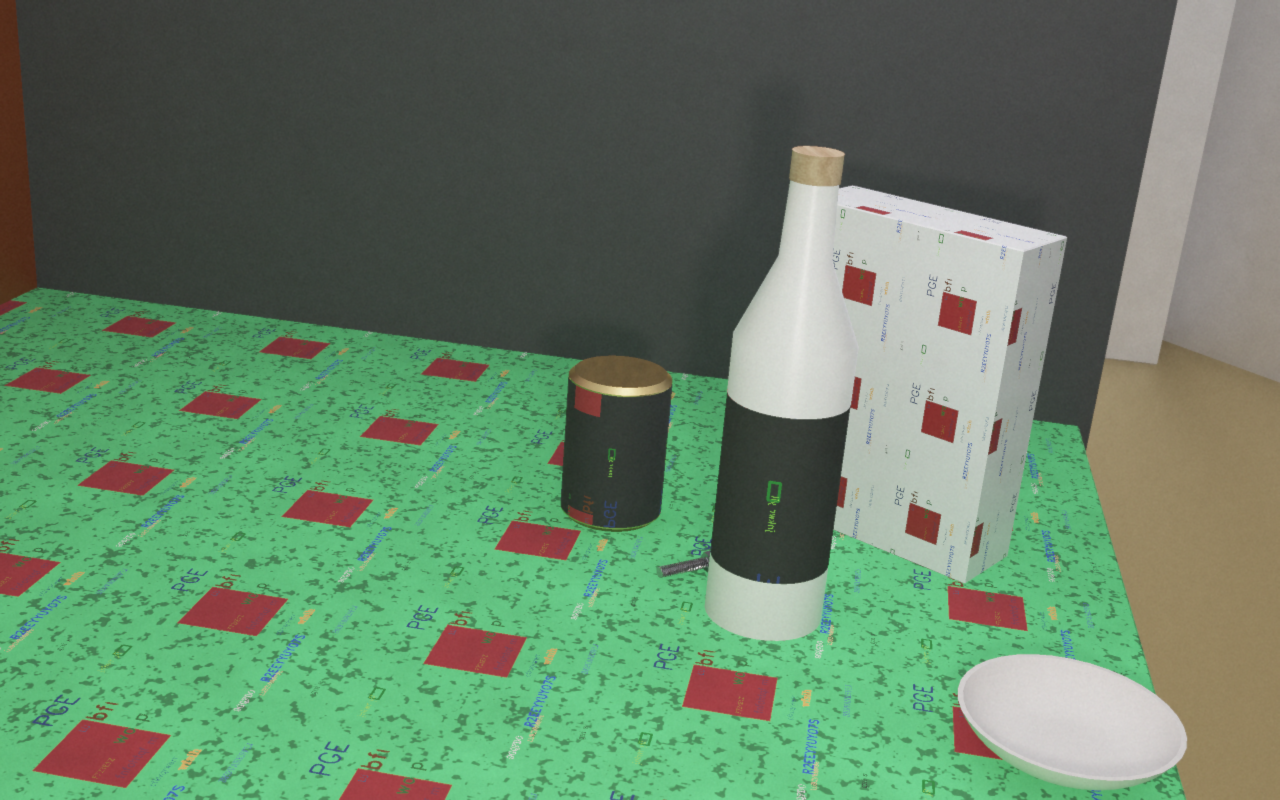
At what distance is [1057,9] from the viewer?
1.187 metres

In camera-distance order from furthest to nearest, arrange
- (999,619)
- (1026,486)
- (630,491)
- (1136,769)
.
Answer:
(1026,486), (630,491), (999,619), (1136,769)

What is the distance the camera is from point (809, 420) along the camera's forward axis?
85.3cm

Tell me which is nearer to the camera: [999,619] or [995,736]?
[995,736]

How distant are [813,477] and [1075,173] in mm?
507

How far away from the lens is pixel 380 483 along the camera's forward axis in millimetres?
1077

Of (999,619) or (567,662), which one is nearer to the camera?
(567,662)

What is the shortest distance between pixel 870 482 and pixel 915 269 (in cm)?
16.0

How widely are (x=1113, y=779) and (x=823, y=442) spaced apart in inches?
9.71

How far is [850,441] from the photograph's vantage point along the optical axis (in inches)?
40.69

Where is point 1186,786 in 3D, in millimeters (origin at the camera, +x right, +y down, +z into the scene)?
(710, 502, 1878)

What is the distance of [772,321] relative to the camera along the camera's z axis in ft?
2.772

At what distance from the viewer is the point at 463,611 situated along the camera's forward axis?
35.83 inches

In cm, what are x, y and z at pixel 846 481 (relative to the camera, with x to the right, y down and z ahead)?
(14.9, 5.9, 104.4)

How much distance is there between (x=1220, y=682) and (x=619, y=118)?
1390 mm

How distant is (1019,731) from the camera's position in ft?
2.702

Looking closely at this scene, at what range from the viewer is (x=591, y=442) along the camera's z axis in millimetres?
1007

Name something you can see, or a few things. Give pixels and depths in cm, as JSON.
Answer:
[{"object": "can", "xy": [615, 442], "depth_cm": 100.2}, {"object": "box", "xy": [940, 375], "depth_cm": 97.3}]
